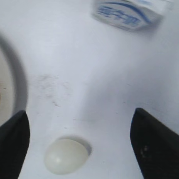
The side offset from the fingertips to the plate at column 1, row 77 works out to 4.3 inches left.
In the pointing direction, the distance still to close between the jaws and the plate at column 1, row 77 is 6.1 inches.
